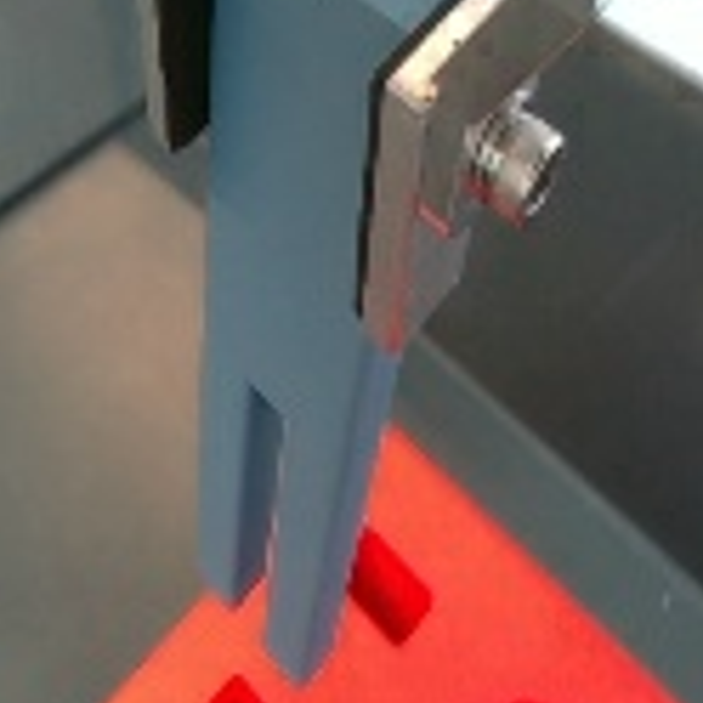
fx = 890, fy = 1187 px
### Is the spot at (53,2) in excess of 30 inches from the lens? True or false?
False.

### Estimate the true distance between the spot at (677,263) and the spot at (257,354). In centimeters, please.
27

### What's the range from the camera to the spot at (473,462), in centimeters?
44

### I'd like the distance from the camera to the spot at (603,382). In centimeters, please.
43

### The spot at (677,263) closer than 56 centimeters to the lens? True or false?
True.

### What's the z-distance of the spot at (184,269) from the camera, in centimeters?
49

